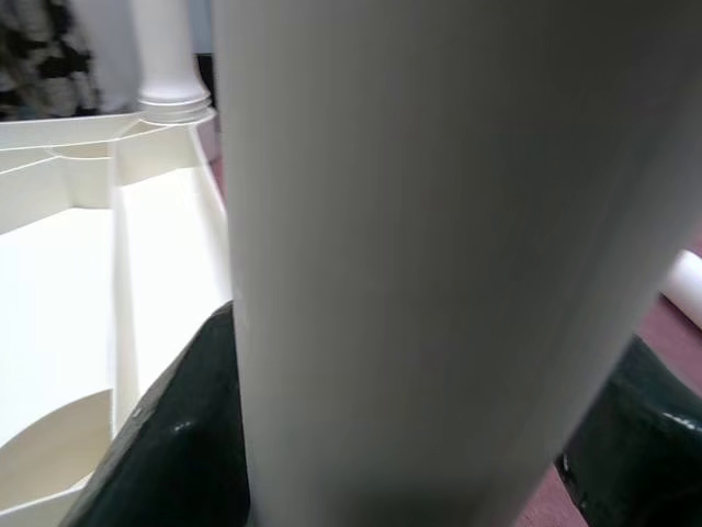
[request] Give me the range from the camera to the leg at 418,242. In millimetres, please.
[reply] ~50 millimeters
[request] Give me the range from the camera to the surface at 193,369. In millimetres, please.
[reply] ~63 millimeters
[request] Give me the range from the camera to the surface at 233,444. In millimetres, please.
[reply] ~63 millimeters
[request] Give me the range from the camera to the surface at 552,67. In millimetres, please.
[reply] ~41 millimeters
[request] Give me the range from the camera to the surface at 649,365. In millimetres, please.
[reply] ~65 millimeters
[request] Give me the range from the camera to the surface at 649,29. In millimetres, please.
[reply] ~39 millimeters
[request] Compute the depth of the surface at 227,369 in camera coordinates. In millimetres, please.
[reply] ~64 millimeters
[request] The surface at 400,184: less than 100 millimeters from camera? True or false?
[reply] true
